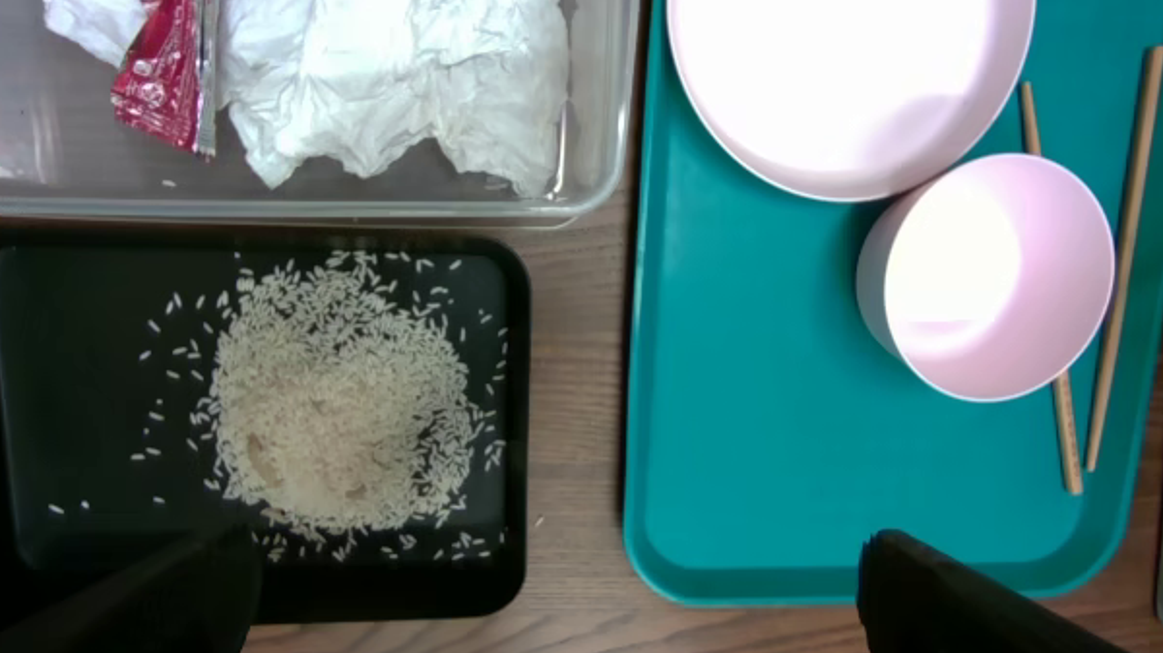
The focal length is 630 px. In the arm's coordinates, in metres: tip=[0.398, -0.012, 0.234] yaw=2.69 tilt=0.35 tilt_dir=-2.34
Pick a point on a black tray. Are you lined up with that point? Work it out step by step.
Black tray: at (84, 283)
Going straight down, the gripper lands at: (509, 338)
Error right in the picture ≈ -0.207 m
Error up in the picture ≈ 0.028 m
Picture right, in the arm's axes = (cos(yaw), sin(yaw)) = (cos(2.69), sin(2.69)) = (-0.900, 0.436)
Picture up, in the arm's axes = (-sin(yaw), cos(yaw)) = (-0.436, -0.900)
Move = error right · picture right + error up · picture up = -0.207 · (-0.900, 0.436) + 0.028 · (-0.436, -0.900) = (0.174, -0.115) m
Target = tip + move = (0.398, -0.012) + (0.174, -0.115) = (0.572, -0.127) m
Length of the move = √(0.174² + (-0.115)²) = 0.209 m
Lined up (within 0.02 m)? 0.209 ≥ 0.02, so no
